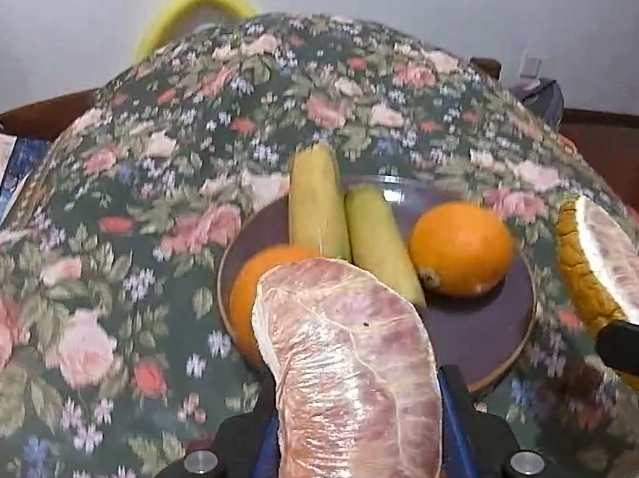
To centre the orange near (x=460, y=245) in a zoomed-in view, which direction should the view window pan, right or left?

right

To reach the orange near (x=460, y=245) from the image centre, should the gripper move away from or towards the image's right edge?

towards

